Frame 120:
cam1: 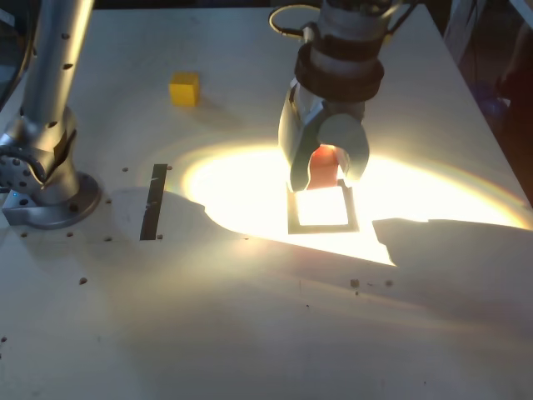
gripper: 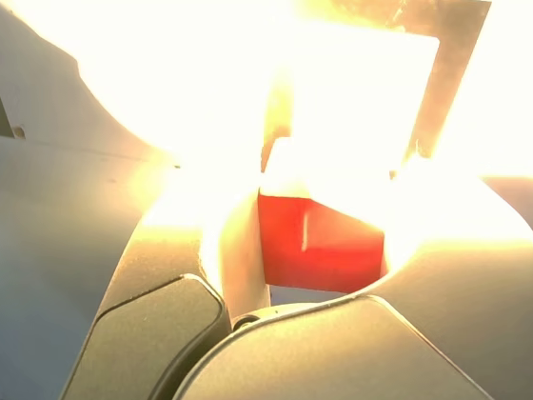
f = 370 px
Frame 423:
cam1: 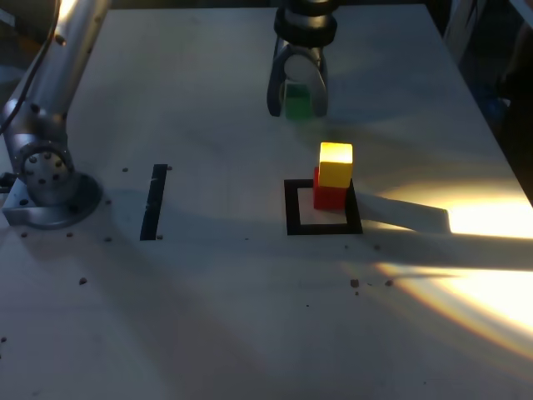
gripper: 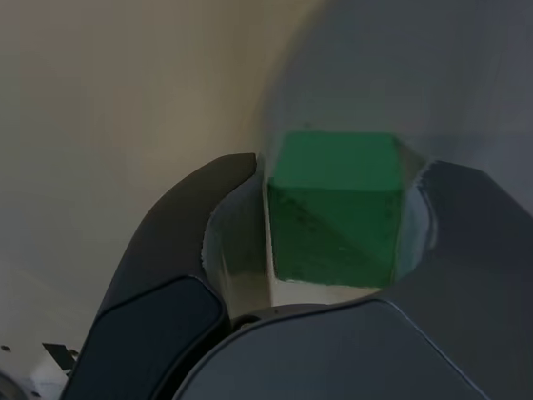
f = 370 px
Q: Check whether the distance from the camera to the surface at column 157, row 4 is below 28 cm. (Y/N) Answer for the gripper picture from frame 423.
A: Y.
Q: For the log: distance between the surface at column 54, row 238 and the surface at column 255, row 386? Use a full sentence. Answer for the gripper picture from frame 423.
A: A string stretched from the surface at column 54, row 238 to the surface at column 255, row 386 would measure 19.0 cm.
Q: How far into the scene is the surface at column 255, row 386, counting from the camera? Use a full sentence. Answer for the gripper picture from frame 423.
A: The distance between the lens and the surface at column 255, row 386 is 5.3 cm.
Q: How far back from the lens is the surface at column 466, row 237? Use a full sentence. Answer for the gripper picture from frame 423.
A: The camera's distance to the surface at column 466, row 237 comes out to 7.2 cm.
